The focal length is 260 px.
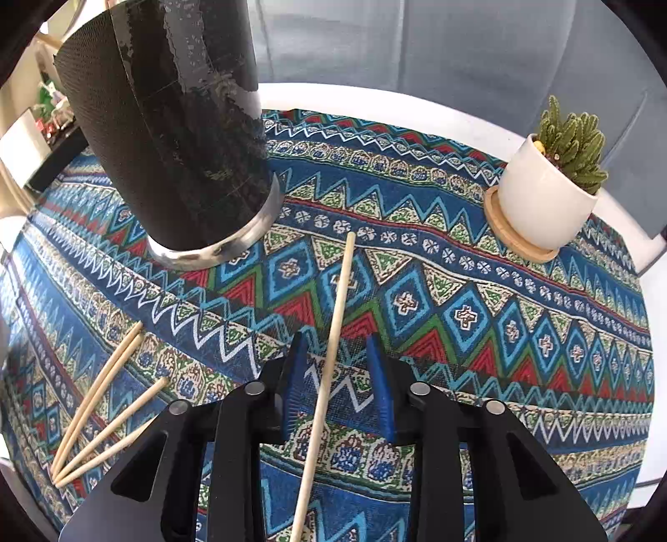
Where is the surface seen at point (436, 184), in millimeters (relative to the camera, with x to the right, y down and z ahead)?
(86, -78, 190)

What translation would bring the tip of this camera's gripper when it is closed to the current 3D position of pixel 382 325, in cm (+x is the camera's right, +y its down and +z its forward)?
(2.6, -1.1, 0.5)

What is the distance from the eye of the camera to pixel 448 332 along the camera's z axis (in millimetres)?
130

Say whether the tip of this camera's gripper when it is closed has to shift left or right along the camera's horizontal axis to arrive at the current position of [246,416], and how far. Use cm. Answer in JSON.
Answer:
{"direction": "left", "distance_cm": 2.6}

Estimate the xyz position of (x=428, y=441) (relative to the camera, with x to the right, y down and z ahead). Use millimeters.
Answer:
(26, 44, 55)

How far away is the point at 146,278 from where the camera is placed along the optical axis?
0.148 m

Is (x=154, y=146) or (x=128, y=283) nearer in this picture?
(x=154, y=146)

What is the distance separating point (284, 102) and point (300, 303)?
370mm

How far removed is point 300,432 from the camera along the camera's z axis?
107mm

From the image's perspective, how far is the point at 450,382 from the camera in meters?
0.116

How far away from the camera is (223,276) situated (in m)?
0.149

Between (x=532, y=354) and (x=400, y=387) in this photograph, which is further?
(x=532, y=354)

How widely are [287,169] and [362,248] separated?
0.334ft

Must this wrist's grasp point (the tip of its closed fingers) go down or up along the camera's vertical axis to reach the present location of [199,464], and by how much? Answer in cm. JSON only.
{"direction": "down", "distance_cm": 2.2}

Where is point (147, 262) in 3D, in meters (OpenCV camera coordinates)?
(-0.138, -0.011, 0.155)

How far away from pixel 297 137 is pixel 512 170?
19.7 centimetres

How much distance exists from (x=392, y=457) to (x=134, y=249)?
0.228 metres

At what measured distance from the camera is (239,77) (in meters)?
0.090

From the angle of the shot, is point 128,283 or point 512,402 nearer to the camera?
point 512,402

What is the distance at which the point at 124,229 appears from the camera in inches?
6.79

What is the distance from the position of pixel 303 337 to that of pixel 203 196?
0.297ft

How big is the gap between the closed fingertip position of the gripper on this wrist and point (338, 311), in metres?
0.020

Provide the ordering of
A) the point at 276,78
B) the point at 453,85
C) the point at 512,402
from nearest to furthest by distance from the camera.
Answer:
the point at 512,402 → the point at 453,85 → the point at 276,78

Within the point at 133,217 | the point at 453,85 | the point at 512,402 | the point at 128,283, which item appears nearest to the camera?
the point at 512,402

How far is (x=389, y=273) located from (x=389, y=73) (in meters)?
0.297

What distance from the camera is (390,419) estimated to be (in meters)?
0.069

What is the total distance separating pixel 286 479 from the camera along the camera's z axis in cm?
9.4
